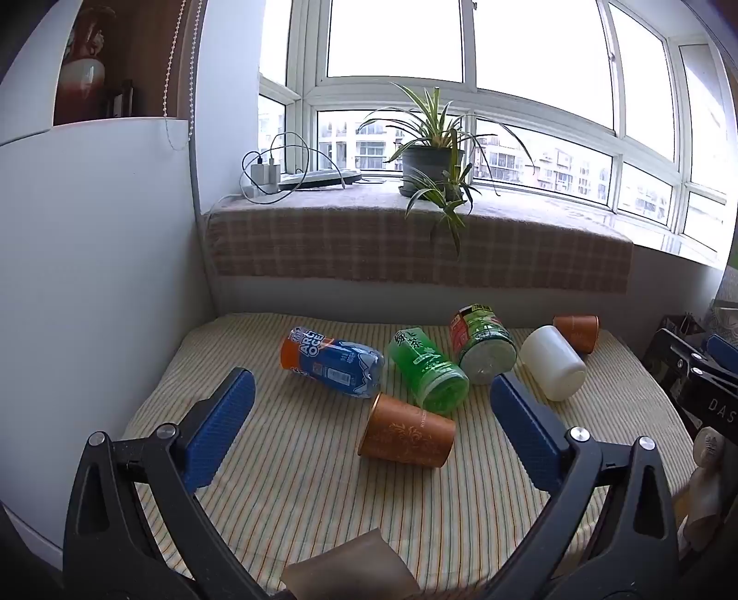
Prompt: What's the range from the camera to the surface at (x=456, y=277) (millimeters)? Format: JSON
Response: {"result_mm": 503}

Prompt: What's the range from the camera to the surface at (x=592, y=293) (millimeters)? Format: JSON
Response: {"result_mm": 495}

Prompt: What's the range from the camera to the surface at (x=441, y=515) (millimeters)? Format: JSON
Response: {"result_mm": 201}

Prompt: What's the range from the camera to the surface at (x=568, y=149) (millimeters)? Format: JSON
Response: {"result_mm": 1027}

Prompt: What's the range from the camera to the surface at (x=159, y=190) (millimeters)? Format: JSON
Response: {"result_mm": 362}

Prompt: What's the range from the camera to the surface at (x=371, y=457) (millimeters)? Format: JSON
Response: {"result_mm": 267}

